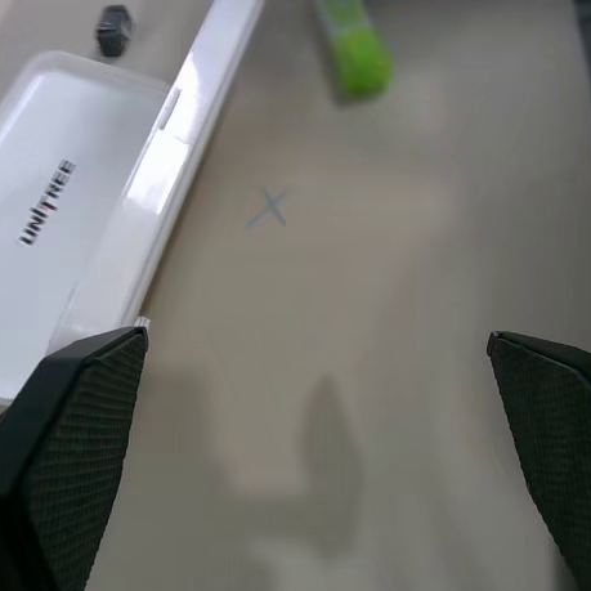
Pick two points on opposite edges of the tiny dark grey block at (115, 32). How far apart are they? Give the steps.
True size ≈ 1.8 cm
Edge pixels: (95, 32), (130, 32)
Apparent size = 130 - 95 = 35 px
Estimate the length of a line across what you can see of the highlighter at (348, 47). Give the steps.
True size ≈ 2.9 cm
Edge pixels: (329, 52), (382, 40)
Apparent size = sqrt((382 - 329)^2 + (52 - 40)^2) = 54 px
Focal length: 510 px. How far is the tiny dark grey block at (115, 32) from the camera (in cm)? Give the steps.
Distance from the camera = focal length * true size / apparent size = 510 * 1.8 / 35 = 26.2 cm
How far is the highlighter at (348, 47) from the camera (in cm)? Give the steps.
Distance from the camera = focal length * true size / apparent size = 510 * 2.9 / 54 = 27.4 cm
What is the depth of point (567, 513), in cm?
7.5
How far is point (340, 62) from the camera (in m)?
0.27
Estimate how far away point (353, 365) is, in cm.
20.0
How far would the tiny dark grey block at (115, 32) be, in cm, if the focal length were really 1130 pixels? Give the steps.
Distance from the camera = focal length * true size / apparent size = 1130 * 1.8 / 35 = 58.1 cm
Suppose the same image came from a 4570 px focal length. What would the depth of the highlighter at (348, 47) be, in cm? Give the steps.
Distance from the camera = focal length * true size / apparent size = 4570 * 2.9 / 54 = 245.4 cm
